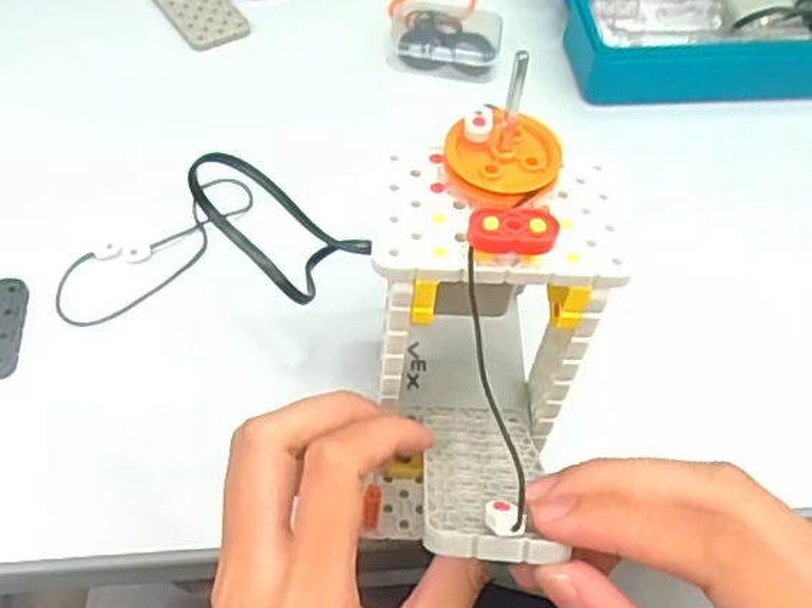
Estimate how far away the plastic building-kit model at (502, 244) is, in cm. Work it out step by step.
Edges: (528, 54), (454, 558)
True size ≈ 15.6 cm
Size in pixels = √((528 − 454)² + (558 − 54)²) = 509 px
Focal length ≈ 850 px
Distance = focal length × true size ÷ size in pixels = 850 × 15.6 ÷ 509 = 26.1 cm
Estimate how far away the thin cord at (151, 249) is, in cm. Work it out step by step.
Edges: (55, 313), (252, 196)
True size ≈ 11.0 cm
Size in pixels = √((252 − 55)² + (313 − 196)²) = 229 px
Distance = focal length × true size ÷ size in pixels = 850 × 11.0 ÷ 229 = 40.8 cm
